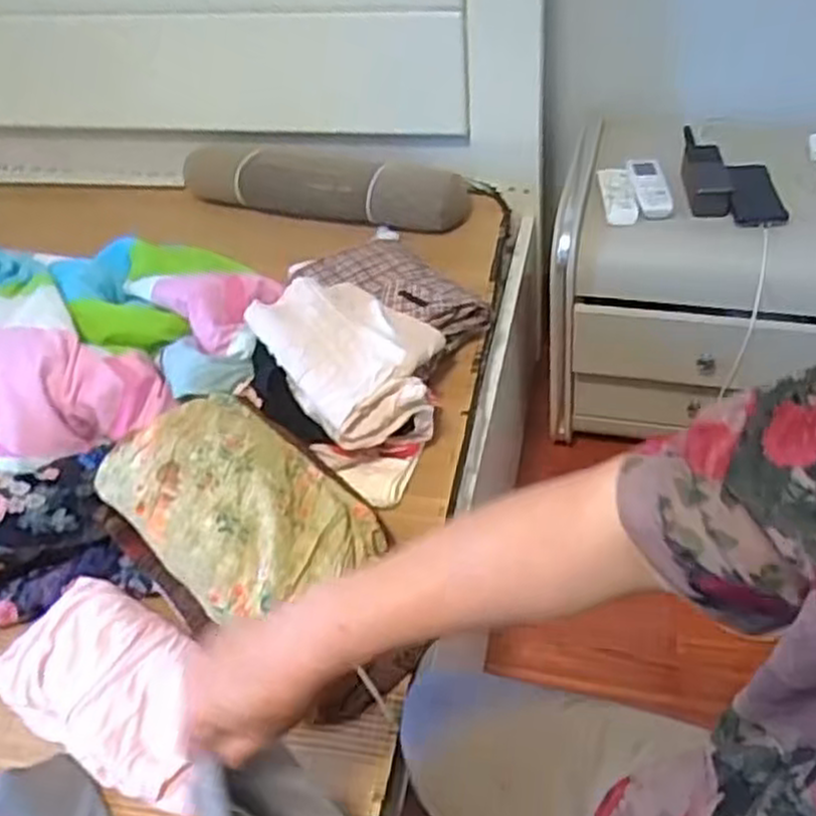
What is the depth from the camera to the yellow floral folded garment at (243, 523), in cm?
76.7
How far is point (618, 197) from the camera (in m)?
1.22
